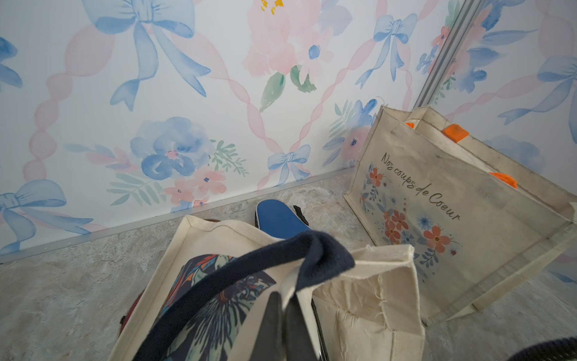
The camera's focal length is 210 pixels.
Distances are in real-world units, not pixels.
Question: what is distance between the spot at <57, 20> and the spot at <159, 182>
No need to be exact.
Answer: A string stretched from the spot at <57, 20> to the spot at <159, 182> would measure 275 mm.

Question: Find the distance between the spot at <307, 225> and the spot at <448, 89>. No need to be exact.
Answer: The segment joining the spot at <307, 225> and the spot at <448, 89> has a length of 634 mm.

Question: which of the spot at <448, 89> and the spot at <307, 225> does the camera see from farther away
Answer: Seen from the camera, of the spot at <448, 89> and the spot at <307, 225> the further one is the spot at <448, 89>.

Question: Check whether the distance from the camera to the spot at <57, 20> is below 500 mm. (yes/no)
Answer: yes

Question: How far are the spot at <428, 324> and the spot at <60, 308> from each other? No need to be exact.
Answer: The real-world distance between the spot at <428, 324> and the spot at <60, 308> is approximately 630 mm.

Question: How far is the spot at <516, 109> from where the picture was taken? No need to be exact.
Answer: The spot at <516, 109> has a depth from the camera of 564 mm.

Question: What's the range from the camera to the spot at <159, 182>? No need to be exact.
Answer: The camera is separated from the spot at <159, 182> by 453 mm.

